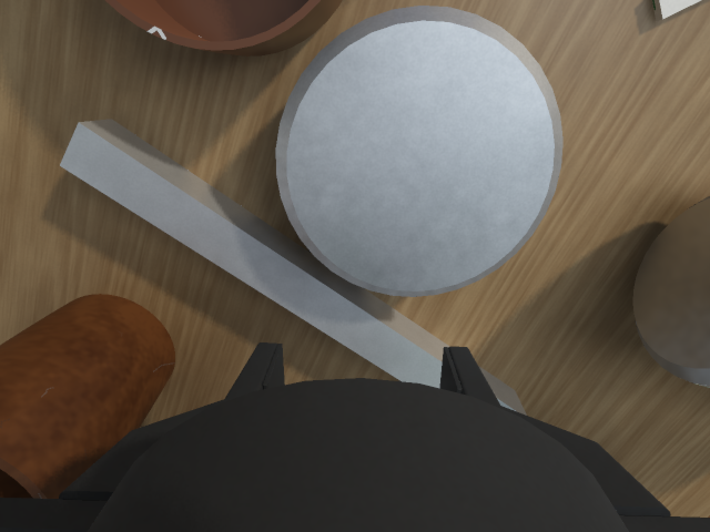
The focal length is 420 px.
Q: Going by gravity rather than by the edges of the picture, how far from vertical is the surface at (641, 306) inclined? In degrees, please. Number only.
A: 0
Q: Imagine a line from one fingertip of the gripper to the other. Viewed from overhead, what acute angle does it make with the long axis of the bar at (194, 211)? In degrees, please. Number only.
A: 36
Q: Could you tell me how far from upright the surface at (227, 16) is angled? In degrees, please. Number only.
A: 90
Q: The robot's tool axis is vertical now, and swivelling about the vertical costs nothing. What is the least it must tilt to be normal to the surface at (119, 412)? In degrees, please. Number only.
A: 89
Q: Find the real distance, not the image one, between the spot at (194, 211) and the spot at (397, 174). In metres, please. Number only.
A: 0.072
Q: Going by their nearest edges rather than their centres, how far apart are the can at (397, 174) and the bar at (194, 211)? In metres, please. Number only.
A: 0.011
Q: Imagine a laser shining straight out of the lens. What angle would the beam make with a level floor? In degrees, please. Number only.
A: 67
